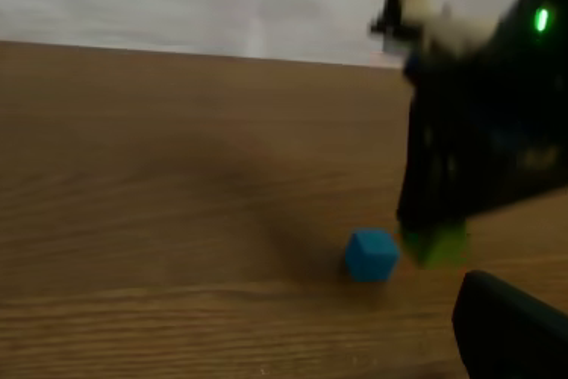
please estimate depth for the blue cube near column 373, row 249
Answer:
13.7 inches
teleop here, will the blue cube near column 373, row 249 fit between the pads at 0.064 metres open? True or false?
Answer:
true
